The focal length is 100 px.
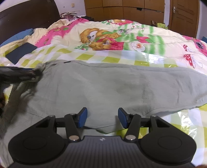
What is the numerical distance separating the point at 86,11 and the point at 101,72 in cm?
220.8

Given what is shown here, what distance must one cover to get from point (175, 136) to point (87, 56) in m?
0.383

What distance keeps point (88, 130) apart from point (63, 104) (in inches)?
3.19

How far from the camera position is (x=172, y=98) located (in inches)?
7.45

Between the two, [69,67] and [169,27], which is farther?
[169,27]

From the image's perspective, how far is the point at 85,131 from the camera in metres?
0.154

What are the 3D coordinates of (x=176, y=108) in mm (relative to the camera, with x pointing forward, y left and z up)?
(169, -170, -50)

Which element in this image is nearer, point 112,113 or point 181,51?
point 112,113

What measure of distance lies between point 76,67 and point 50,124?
0.218m

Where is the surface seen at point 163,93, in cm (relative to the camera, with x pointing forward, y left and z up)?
(20.3, -15.2, -1.6)

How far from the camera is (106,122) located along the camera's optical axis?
0.167 metres

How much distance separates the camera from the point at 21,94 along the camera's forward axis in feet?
0.675

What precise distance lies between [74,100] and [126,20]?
34.03 inches

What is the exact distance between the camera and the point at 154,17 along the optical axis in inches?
51.01

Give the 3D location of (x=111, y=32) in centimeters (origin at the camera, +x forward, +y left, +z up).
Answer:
(48.4, -4.9, 30.8)

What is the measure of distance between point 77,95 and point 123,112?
0.127 meters

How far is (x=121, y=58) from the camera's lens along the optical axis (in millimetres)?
335

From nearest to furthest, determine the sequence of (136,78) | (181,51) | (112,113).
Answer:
(112,113) < (136,78) < (181,51)

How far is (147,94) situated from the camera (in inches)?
7.90

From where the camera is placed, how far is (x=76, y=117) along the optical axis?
3.85 inches

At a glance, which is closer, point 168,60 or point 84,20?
point 168,60

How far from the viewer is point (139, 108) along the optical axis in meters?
0.179

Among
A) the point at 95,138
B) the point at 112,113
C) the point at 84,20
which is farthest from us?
the point at 84,20
